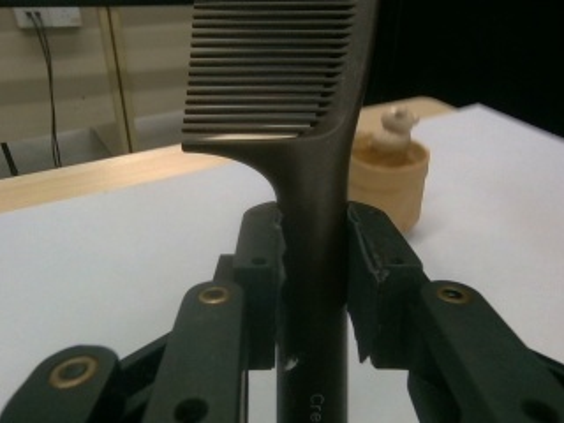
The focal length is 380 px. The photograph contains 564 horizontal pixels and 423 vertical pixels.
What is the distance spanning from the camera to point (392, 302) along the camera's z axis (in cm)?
7.5

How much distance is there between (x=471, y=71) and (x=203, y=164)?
3.234ft

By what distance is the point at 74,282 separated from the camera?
0.268 meters

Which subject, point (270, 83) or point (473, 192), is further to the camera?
point (473, 192)

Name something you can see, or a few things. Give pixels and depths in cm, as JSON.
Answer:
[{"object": "comb", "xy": [289, 97], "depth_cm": 8.7}]

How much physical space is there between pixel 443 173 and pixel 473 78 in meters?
0.836

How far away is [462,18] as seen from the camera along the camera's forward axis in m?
1.104

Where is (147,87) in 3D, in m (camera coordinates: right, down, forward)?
(-0.497, -0.458, 1.388)

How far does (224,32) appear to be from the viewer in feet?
0.286

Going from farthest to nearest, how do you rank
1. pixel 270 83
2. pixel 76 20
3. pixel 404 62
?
pixel 404 62 > pixel 76 20 > pixel 270 83

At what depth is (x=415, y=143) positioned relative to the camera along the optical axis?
1.070ft

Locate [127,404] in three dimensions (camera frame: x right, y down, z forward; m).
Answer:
(-0.025, 0.031, 0.060)

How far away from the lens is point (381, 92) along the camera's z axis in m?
1.475

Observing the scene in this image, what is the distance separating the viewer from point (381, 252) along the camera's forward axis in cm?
8.0

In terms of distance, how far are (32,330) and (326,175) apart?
23.8 cm

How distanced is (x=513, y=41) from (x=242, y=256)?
1.185 m

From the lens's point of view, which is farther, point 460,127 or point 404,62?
point 404,62

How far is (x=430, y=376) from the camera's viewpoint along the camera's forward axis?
68mm
